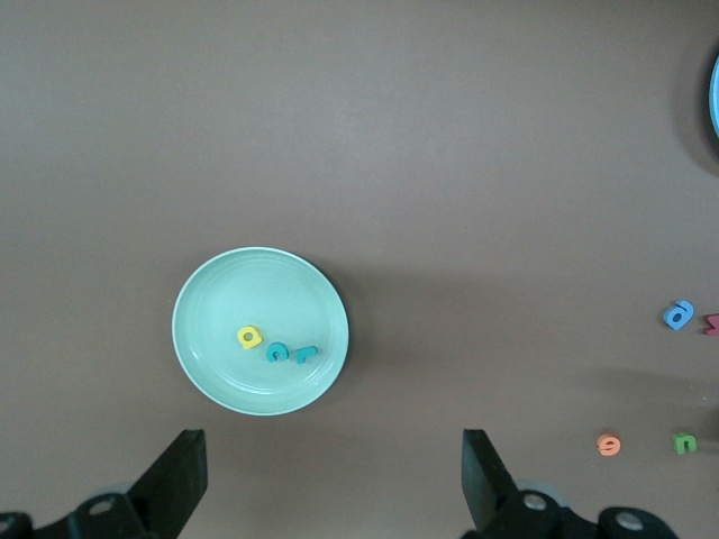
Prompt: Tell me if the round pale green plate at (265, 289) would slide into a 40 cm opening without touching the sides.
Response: yes

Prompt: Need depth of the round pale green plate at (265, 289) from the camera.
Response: Approximately 50.1 cm.

